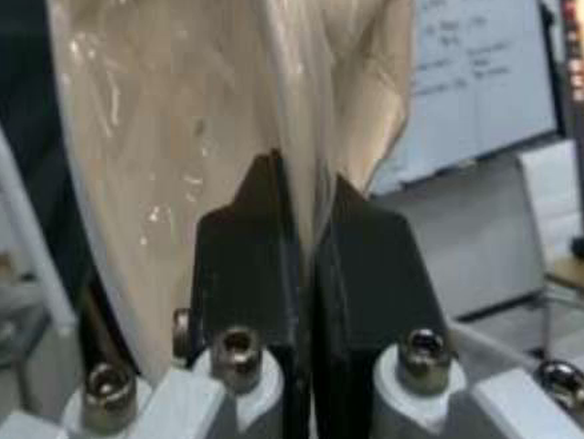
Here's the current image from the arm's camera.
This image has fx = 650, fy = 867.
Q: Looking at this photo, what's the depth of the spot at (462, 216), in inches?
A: Roughly 117 inches
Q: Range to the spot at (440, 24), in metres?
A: Roughly 2.58 metres
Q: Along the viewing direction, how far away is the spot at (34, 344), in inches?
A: Roughly 73 inches
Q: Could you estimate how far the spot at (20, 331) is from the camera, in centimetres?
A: Roughly 179 centimetres
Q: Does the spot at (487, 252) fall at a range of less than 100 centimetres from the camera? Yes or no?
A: No
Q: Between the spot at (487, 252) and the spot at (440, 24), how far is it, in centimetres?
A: Roughly 87 centimetres
